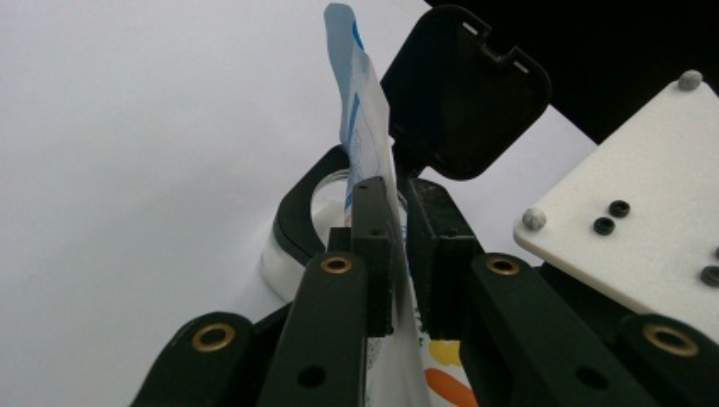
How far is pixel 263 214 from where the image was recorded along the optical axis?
0.844ft

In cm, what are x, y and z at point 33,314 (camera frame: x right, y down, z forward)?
(-16.7, 5.7, 18.7)

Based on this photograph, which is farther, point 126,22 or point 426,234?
point 126,22

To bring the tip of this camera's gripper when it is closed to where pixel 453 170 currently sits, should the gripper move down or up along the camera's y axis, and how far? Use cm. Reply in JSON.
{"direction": "up", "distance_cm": 2.0}

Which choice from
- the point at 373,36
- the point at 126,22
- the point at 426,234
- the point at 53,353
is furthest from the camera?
the point at 373,36

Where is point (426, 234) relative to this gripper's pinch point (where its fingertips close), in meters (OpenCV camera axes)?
(0.006, 0.005, -0.026)

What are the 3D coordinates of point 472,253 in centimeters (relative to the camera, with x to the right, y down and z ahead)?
(2.5, 1.1, 8.0)

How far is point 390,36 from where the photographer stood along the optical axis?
410 mm

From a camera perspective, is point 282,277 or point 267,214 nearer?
point 282,277

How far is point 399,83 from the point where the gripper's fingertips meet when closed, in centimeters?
10.4

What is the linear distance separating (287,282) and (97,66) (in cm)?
21.5

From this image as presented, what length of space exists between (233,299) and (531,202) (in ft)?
0.949

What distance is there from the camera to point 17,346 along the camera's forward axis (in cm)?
17.9

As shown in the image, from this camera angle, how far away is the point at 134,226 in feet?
0.734

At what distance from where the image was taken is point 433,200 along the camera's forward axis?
0.097 m

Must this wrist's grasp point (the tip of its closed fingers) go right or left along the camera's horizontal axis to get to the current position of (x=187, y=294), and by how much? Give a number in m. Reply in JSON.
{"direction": "left", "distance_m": 0.111}

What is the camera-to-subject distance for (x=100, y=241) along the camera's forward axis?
0.213 m

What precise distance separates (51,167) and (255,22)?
212 millimetres

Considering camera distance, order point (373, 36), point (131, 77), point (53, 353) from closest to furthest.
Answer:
point (53, 353) < point (131, 77) < point (373, 36)

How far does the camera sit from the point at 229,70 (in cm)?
30.7

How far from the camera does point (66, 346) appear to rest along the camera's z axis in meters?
0.185

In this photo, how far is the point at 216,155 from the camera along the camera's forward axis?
26.6 centimetres

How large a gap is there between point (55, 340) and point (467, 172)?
0.230m

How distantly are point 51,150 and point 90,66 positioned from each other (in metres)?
0.075

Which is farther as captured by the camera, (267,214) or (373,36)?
(373,36)

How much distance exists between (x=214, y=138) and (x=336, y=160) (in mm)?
123

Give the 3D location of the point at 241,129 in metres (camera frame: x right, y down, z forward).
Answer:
(-0.091, -0.057, 0.284)
